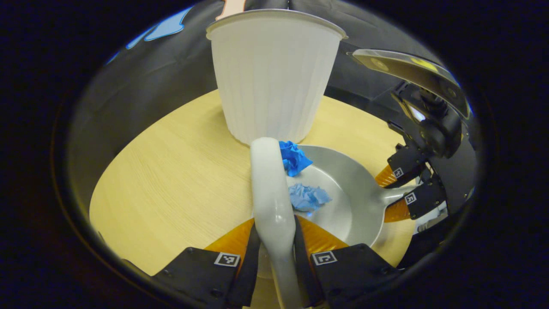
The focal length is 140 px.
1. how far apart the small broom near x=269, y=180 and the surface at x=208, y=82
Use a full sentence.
The 3D distance between the small broom near x=269, y=180 and the surface at x=208, y=82 comes to 59.9 cm.
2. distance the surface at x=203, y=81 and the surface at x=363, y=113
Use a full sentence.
The distance separating the surface at x=203, y=81 and the surface at x=363, y=113 is roughly 74.9 cm.
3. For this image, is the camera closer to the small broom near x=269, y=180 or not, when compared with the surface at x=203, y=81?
yes
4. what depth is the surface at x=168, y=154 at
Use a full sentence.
From where the picture was taken, the surface at x=168, y=154 is about 30.0 cm away.
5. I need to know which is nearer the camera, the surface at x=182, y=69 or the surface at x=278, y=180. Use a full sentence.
Of the two, the surface at x=182, y=69 and the surface at x=278, y=180, the one nearest the camera is the surface at x=278, y=180.
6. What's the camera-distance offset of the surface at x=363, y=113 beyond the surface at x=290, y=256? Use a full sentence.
The front-to-back separation from the surface at x=290, y=256 back to the surface at x=363, y=113 is 43.2 cm.
